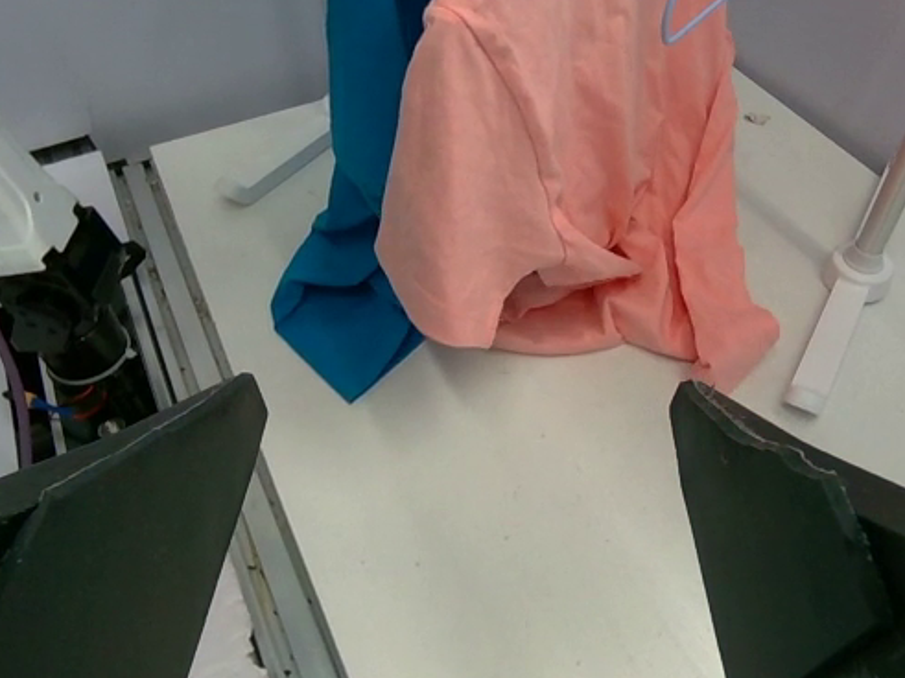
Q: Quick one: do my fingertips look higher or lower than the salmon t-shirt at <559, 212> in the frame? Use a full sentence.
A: In the frame, the fingertips appear lower than the salmon t-shirt at <559, 212>.
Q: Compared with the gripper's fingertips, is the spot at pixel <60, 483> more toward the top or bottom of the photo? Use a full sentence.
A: The spot at pixel <60, 483> is closer to the bottom edge than the gripper's fingertips.
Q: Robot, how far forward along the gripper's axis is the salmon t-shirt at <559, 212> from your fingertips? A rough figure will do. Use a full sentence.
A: The approach depth from the fingertips to the salmon t-shirt at <559, 212> is about 11 inches.
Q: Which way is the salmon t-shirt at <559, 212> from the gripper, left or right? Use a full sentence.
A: For alignment with the salmon t-shirt at <559, 212>, the direction of travel is right.
